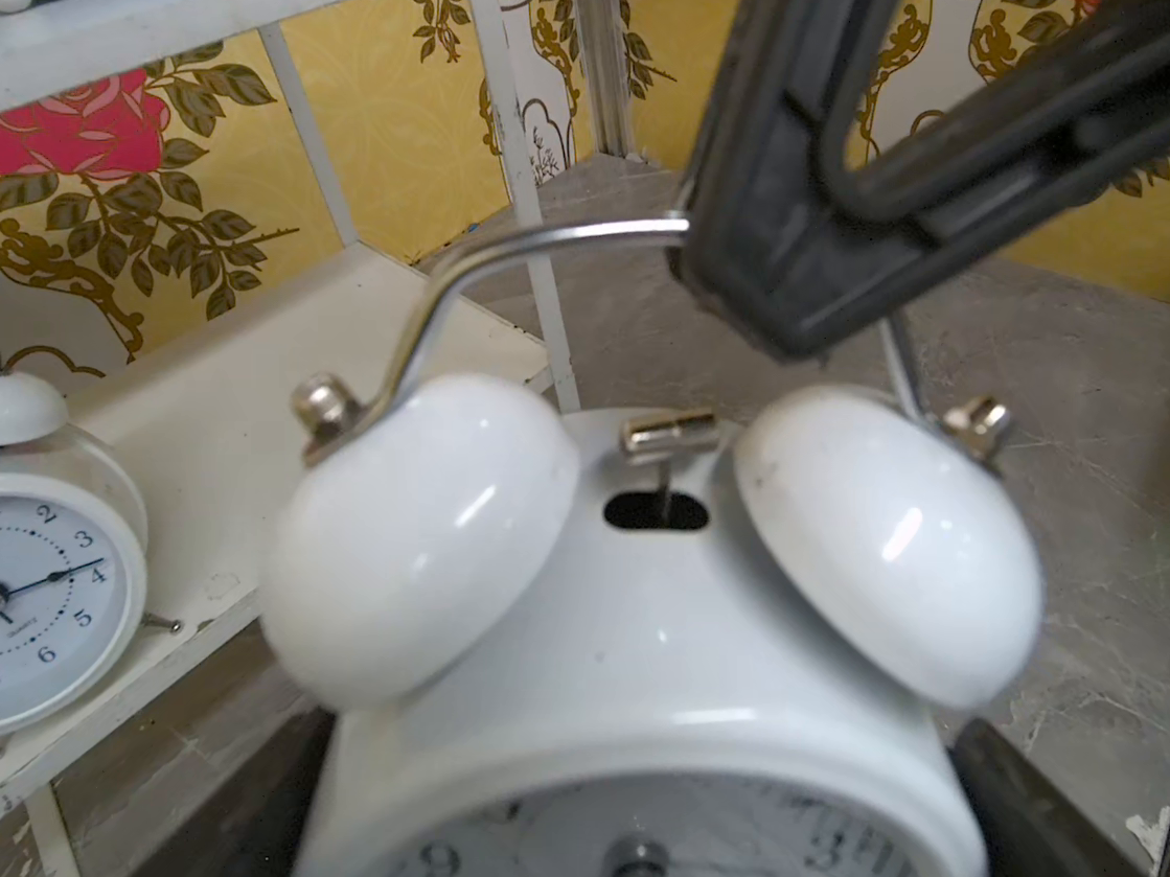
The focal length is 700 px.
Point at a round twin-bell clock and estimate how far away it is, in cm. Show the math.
Pixel: (497, 543)
Endpoints: (262, 612), (1039, 612)
Apparent size = 1039 - 262 = 777 px
True size: about 7.8 cm
Distance = focal length * true size / apparent size = 700 * 7.8 / 777 = 7.0 cm
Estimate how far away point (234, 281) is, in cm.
66.5
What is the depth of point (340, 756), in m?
0.07
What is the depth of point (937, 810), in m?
0.06
